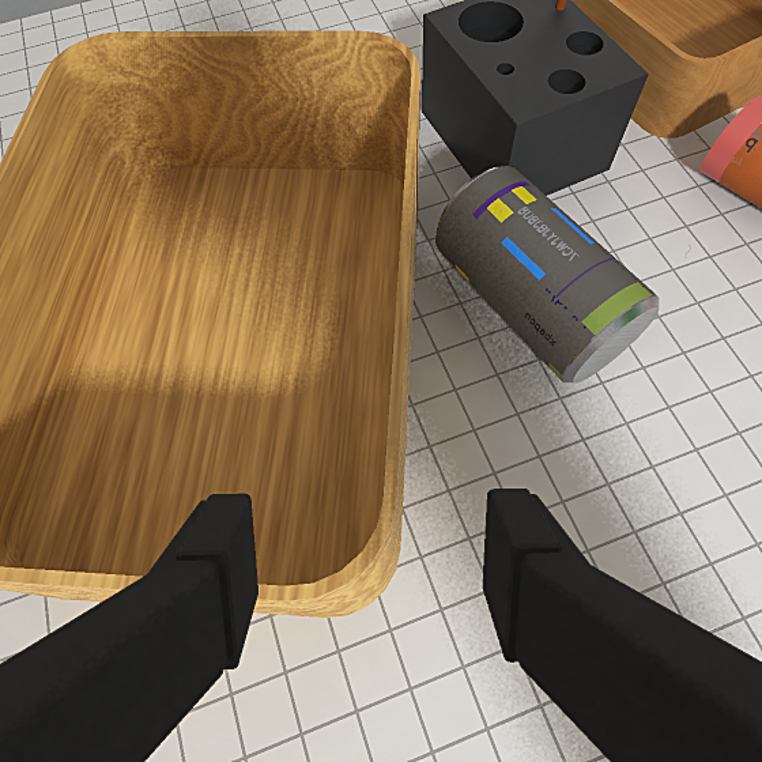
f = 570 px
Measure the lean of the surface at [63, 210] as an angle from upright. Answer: 0°
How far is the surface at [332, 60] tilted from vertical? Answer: 0°
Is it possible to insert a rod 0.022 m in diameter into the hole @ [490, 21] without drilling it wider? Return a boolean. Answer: true
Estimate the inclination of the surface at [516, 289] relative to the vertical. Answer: 31°
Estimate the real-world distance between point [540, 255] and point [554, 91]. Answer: 0.112 m
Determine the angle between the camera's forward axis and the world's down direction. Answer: 26°
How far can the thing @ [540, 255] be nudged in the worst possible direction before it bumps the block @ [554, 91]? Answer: 0.007 m
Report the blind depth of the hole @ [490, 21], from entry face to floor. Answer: 0.017 m
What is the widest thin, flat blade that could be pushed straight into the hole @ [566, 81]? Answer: 0.022 m
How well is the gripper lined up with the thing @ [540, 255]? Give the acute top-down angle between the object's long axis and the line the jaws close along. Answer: 57°
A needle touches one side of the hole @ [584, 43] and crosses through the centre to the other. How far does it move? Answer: 0.023 m
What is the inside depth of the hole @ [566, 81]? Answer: 0.009 m
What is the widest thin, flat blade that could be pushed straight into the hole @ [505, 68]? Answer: 0.011 m
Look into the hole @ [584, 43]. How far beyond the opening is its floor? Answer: 0.009 m
